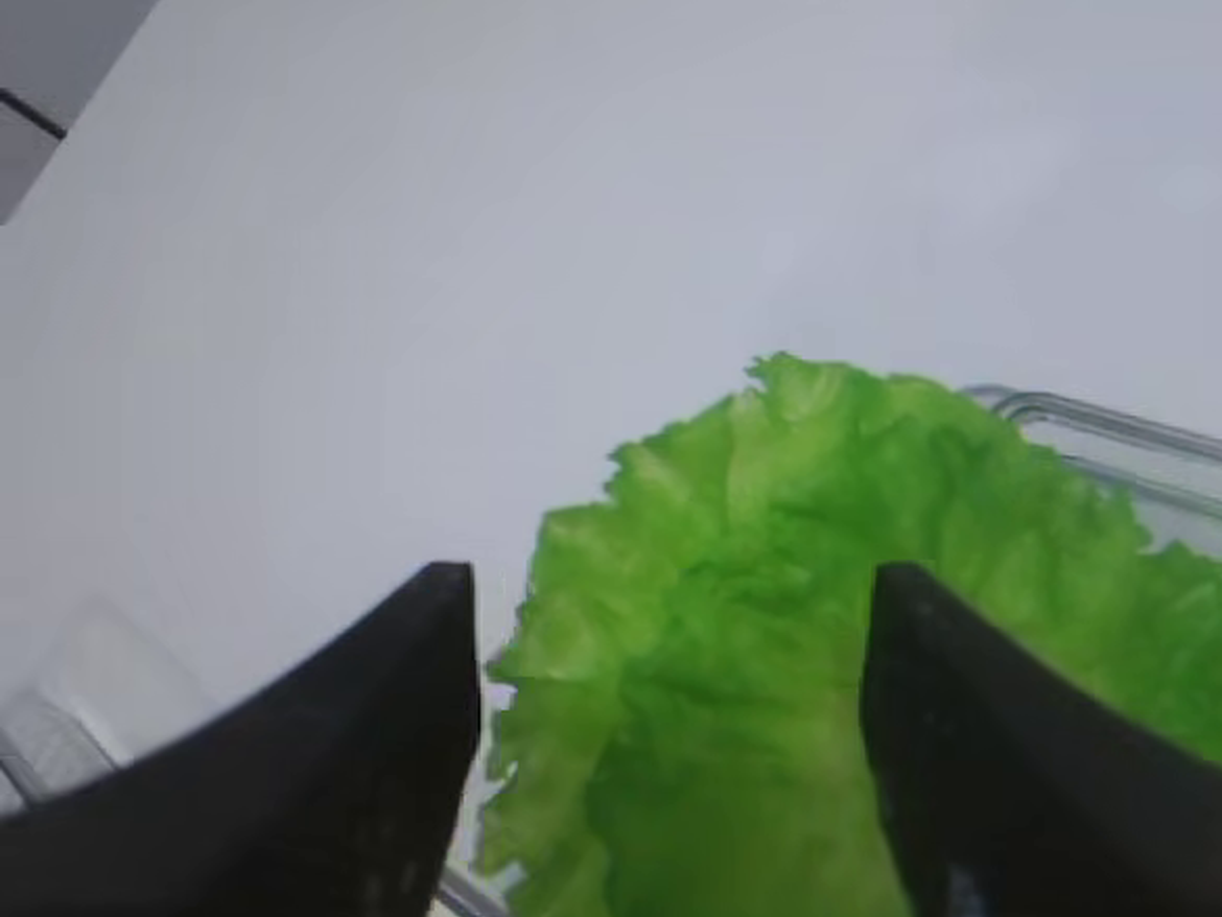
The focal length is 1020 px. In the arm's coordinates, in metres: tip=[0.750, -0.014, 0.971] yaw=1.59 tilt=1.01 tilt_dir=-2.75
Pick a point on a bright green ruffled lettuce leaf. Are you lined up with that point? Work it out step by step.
Bright green ruffled lettuce leaf: at (684, 813)
Spot straight below the gripper: (774, 696)
Offset right in the picture ≈ -0.013 m
Offset up in the picture ≈ -0.015 m
Picture right, in the arm's axes = (cos(yaw), sin(yaw)) = (cos(1.59), sin(1.59)) = (-0.019, 1.000)
Picture up, in the arm's axes = (-sin(yaw), cos(yaw)) = (-1.000, -0.019)
Move = offset right × picture right + offset up × picture up = -0.013 × (-0.019, 1.000) + (-0.015) × (-1.000, -0.019) = (0.015, -0.013) m
New position = tip + move = (0.750, -0.014) + (0.015, -0.013) = (0.765, -0.027) m
Distance to move = √(0.015² + (-0.013)²) = 0.01985 m
Lined up (within 0.02 m)? 0.01985 < 0.02, so yes
